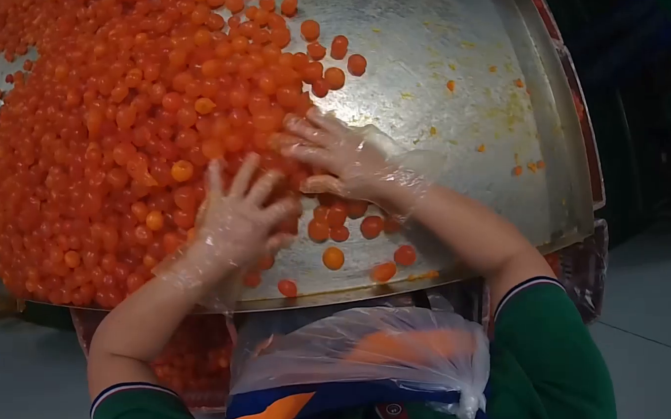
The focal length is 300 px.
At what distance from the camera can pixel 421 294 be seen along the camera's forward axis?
0.45 meters

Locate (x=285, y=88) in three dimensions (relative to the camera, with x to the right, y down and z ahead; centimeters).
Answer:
(-7.1, -17.4, 40.6)

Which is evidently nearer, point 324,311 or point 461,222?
point 461,222

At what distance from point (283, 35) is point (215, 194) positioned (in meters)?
0.28

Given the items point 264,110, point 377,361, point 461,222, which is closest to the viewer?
point 377,361

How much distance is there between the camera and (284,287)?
41.1 centimetres

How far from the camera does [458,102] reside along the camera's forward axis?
44.1 centimetres

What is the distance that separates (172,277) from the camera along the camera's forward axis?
0.31 meters

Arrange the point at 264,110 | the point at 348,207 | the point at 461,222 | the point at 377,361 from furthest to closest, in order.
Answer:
the point at 348,207 → the point at 264,110 → the point at 461,222 → the point at 377,361

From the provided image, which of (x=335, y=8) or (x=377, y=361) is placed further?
(x=335, y=8)

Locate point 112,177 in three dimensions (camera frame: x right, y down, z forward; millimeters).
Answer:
(-330, -43, 358)

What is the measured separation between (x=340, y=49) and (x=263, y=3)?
159mm

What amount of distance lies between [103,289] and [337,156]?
42.7 centimetres

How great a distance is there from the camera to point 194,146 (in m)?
0.38

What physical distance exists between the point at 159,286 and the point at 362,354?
235mm

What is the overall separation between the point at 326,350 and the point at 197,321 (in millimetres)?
493

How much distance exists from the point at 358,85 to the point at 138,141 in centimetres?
34.2

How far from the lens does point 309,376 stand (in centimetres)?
20.5

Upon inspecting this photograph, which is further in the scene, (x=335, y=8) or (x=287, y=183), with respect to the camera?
(x=335, y=8)

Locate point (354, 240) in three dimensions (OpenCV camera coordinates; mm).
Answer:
(27, 45, 431)

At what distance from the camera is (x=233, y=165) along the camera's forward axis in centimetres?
38.4

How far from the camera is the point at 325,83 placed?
1.397 feet

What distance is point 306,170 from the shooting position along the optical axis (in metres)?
0.39
